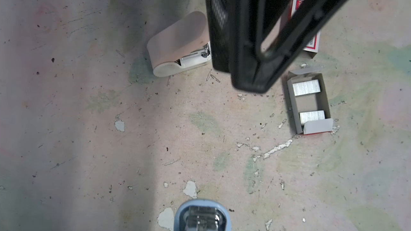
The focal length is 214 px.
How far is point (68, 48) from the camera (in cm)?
23.1
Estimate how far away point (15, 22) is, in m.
0.237
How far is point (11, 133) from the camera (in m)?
0.225
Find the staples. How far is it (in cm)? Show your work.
Location: (306, 87)
Endpoints: (293, 90), (319, 85)
Size in pixels = √((319 - 293)² + (90 - 85)²) = 26 px
Actual size ≈ 2.6 cm
Distance from the camera = focal length × actual size / size in pixels = 214 × 2.6 / 26 = 21.4 cm
